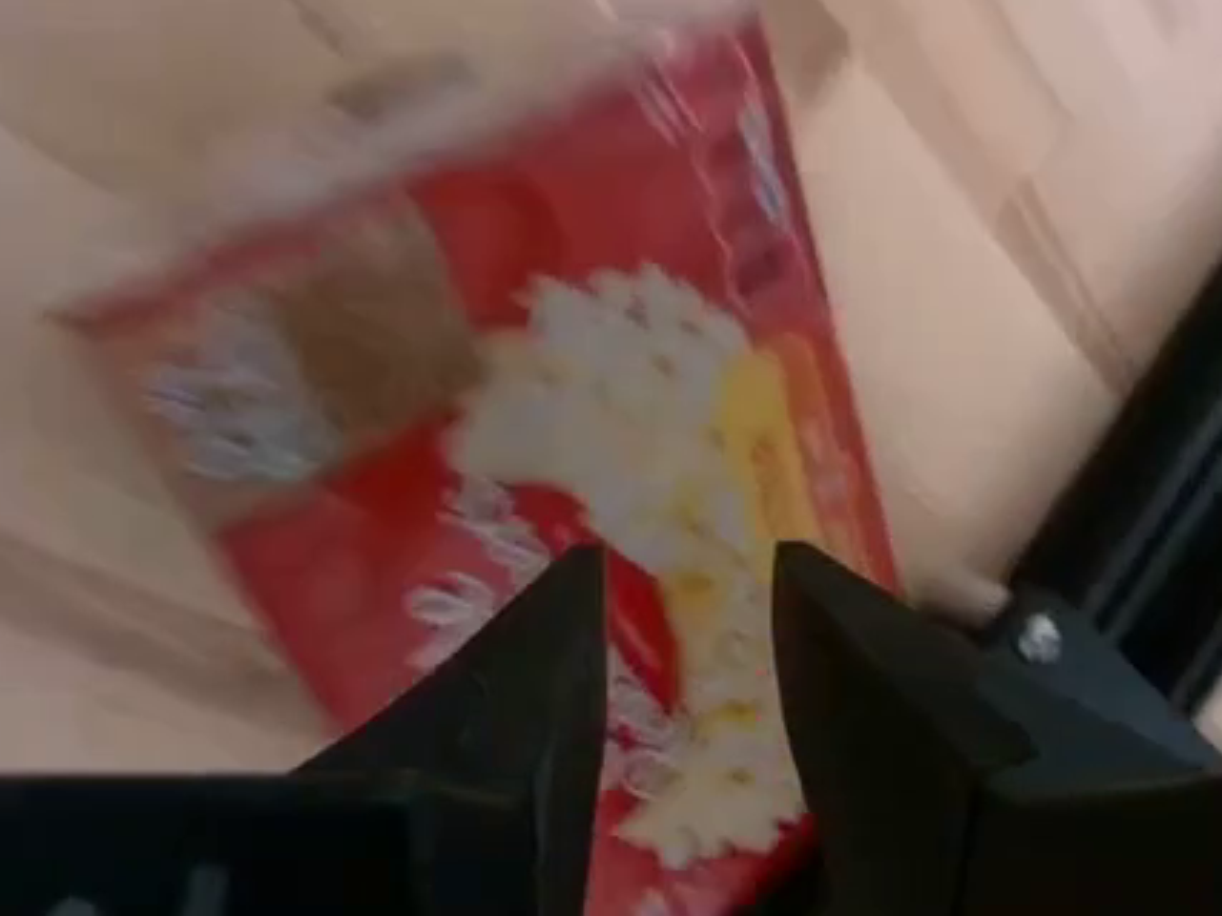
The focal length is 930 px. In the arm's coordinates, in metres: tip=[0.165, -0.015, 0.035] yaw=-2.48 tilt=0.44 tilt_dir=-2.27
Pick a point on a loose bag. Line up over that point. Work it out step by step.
Loose bag: at (562, 370)
Spot straight below the gripper: (596, 492)
Gap right in the image ≈ -0.004 m
Gap up in the image ≈ 0.019 m
Image right, in the arm's axes = (cos(yaw), sin(yaw)) = (cos(-2.48), sin(-2.48)) = (-0.789, -0.614)
Image up, in the arm's axes = (-sin(yaw), cos(yaw)) = (0.614, -0.789)
Move = gap right × image right + gap up × image up = -0.004 × (-0.789, -0.614) + 0.019 × (0.614, -0.789) = (0.015, -0.013) m
New position = tip + move = (0.165, -0.015) + (0.015, -0.013) = (0.180, -0.028) m
Distance to move = √(0.015² + (-0.013)²) = 0.01985 m
Lined up already (within 0.02 m)? 0.01985 < 0.02, so yes
